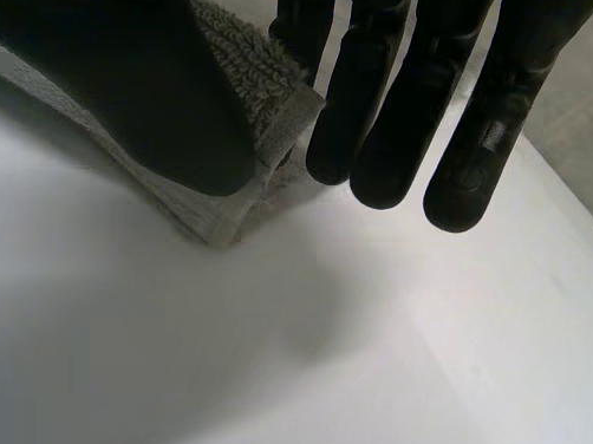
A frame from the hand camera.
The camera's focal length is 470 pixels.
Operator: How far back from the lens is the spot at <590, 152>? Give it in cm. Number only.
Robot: 61.4
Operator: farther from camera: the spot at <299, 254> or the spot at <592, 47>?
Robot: spot at <592, 47>
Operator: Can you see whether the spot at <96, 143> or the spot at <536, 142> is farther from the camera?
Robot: spot at <536, 142>
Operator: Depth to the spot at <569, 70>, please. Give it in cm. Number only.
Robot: 62.9
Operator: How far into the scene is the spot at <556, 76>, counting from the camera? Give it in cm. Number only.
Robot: 64.0
